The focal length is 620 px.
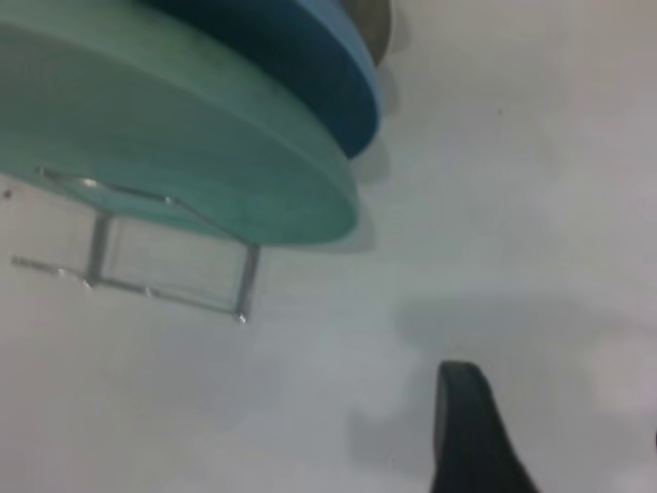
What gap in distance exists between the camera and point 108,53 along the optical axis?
155 millimetres

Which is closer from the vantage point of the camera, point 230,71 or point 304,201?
point 230,71

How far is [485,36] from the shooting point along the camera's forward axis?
14.35 inches

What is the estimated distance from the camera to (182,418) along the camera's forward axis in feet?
1.091

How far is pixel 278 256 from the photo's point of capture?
34.6 cm

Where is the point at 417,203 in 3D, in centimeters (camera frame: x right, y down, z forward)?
(5.2, -2.7, 34.7)

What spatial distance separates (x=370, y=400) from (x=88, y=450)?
0.151 metres

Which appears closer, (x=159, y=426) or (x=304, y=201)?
(x=304, y=201)

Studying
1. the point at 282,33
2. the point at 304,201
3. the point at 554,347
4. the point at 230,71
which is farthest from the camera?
the point at 554,347

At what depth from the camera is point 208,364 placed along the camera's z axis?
13.26 inches

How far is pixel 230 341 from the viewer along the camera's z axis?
13.32 inches

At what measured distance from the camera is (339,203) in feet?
0.760

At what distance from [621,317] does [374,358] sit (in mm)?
131

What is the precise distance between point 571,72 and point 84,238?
0.290m

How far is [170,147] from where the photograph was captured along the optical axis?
0.207m

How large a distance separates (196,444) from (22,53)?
0.226 metres

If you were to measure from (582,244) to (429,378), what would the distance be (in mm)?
110

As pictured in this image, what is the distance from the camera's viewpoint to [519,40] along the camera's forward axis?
1.191 ft

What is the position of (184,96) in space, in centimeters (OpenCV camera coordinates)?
(-3.7, -4.1, 16.6)

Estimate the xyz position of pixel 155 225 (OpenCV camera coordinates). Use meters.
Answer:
(-0.094, -0.015, 0.352)

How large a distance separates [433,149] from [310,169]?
16.8 cm

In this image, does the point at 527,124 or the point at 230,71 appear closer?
the point at 230,71

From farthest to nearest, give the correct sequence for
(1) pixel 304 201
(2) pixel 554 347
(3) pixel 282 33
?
(2) pixel 554 347 → (1) pixel 304 201 → (3) pixel 282 33
